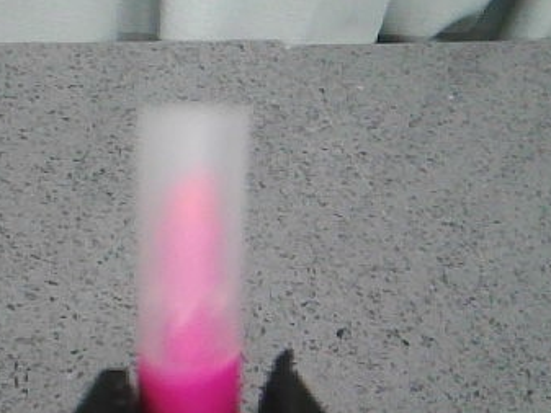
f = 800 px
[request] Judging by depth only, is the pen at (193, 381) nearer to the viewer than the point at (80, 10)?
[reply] yes
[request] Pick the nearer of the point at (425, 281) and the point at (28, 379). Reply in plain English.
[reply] The nearer one is the point at (28, 379).
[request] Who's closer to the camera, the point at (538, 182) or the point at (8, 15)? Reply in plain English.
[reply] Closer: the point at (8, 15)
